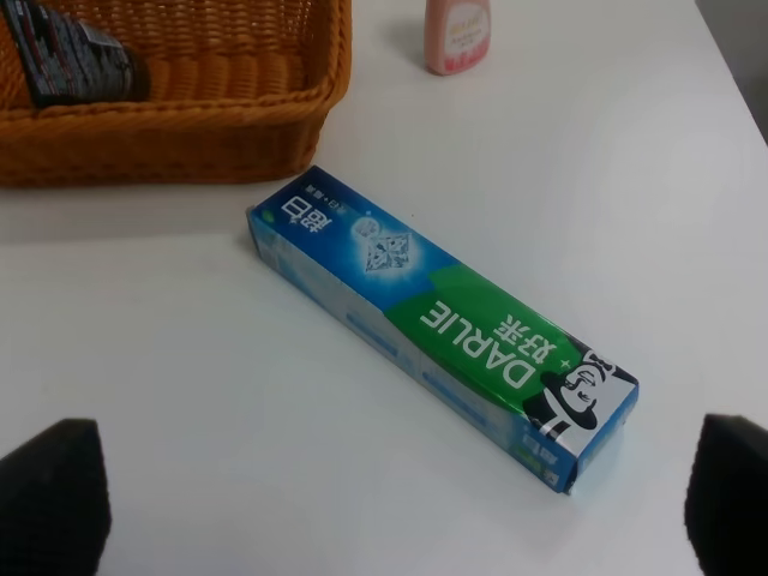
Does the basket at 181,132 need to be pushed right or left to be horizontally centred in the photo?
(a) left (b) right
(b) right
For a robot that picked up the toothpaste, which way would it carry it to reach the basket at 181,132, left or right in the frame?
(a) right (b) left
(b) left
In the image, to move the basket at 181,132 to the toothpaste, is the direction down or up?
(a) up (b) down
(b) down
